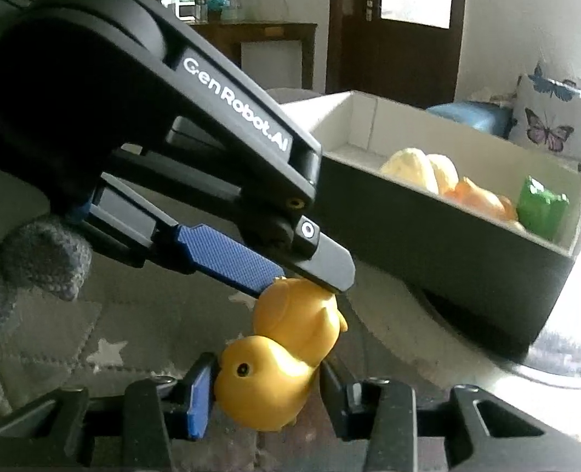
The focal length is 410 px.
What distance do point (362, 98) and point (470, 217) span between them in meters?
0.263

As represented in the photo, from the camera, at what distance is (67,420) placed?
0.067 m

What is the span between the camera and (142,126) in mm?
85

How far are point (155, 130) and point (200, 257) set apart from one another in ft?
0.272

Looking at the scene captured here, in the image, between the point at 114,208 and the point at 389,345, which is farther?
the point at 389,345

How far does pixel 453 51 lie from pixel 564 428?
212.0 centimetres

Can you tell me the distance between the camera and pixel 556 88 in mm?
1303

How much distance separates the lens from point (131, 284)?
0.256m

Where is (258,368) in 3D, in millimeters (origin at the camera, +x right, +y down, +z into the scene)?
(-10, 41, 121)

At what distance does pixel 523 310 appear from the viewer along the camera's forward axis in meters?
0.218

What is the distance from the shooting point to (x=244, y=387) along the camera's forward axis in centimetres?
11.8

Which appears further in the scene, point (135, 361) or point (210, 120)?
point (135, 361)

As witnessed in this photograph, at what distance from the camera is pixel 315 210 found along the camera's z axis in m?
0.303

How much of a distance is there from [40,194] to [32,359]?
0.147m

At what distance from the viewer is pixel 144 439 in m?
0.065

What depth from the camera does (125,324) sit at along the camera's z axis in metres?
0.223

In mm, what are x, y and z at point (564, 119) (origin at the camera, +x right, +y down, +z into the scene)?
(1072, -468, 1288)

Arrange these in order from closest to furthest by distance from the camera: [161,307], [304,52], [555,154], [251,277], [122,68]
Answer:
[122,68] → [251,277] → [161,307] → [555,154] → [304,52]

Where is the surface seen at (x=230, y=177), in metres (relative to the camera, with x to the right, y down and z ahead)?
(-0.015, -0.015, 0.100)

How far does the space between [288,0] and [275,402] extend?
2.805m

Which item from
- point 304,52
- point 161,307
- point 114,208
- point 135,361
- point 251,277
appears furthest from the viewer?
point 304,52

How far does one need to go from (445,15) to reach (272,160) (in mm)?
2523

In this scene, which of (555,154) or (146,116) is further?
(555,154)
